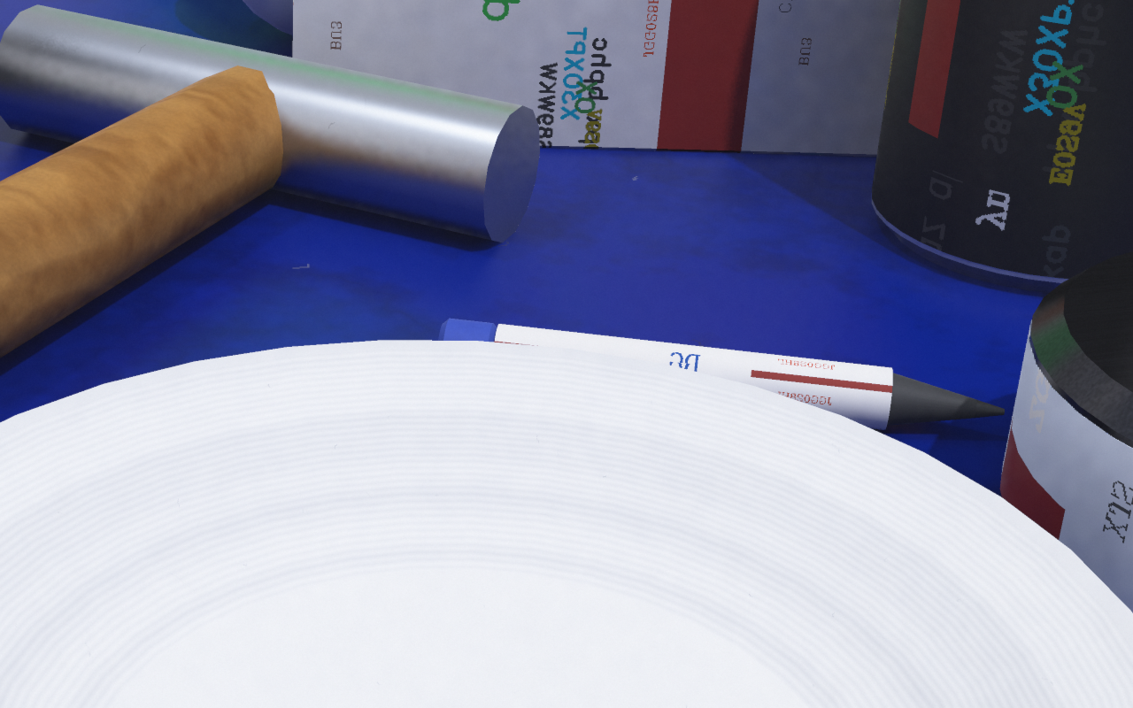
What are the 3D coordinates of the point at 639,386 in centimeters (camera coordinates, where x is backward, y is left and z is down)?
(-29.1, -1.1, 0.5)

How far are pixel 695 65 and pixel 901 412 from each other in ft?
0.43

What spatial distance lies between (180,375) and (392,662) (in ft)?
0.18

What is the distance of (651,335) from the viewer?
1.161 ft

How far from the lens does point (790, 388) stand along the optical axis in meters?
0.32

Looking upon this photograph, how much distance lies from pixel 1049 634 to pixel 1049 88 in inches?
5.81

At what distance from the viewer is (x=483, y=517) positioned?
0.28 meters

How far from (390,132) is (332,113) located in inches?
0.51

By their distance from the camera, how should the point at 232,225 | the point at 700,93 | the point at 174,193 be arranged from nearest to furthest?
1. the point at 174,193
2. the point at 232,225
3. the point at 700,93

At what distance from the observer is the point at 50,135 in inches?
16.18

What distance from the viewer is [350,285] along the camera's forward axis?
36.4 centimetres

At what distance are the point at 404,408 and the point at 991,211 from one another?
141 mm

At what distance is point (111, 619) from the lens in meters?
0.25

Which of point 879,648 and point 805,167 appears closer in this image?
point 879,648

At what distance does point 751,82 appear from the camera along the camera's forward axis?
43.3 centimetres

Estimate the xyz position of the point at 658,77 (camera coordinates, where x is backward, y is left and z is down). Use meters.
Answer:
(-0.430, -0.020, -0.060)

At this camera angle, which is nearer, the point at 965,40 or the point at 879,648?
the point at 879,648

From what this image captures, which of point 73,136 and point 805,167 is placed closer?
point 73,136

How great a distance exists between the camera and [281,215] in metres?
0.39

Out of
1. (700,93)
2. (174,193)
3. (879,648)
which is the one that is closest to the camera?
(879,648)

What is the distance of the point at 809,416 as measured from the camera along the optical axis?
0.931 ft

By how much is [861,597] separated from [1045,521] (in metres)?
0.04

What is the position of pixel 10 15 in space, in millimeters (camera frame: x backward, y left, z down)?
(-491, 137, -83)
